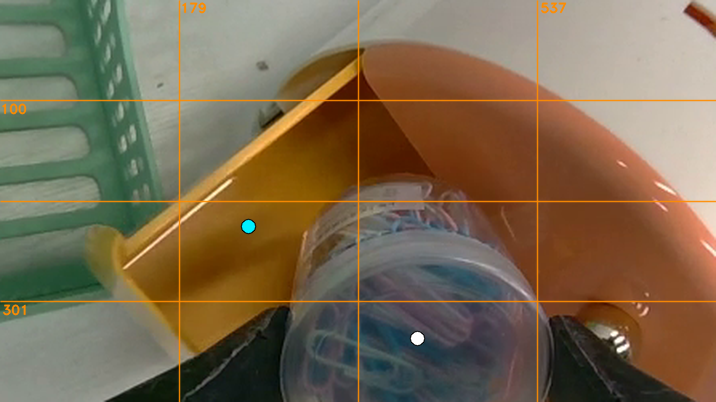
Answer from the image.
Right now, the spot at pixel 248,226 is 119 millimeters from the gripper tips.
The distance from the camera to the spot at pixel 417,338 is 133 millimeters.
